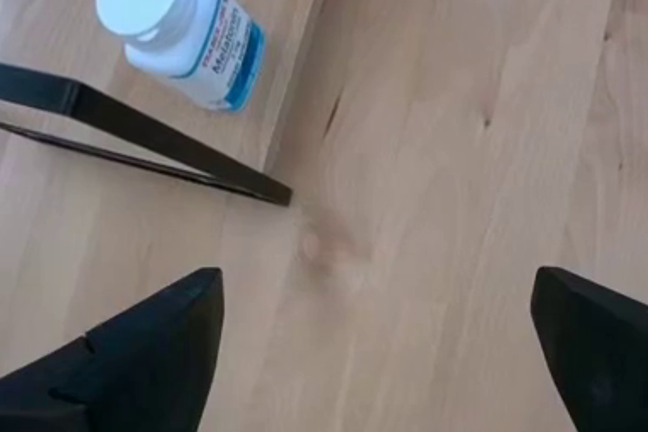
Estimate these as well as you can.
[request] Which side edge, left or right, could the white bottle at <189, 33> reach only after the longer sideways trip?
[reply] right
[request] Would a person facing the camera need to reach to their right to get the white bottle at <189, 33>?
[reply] yes
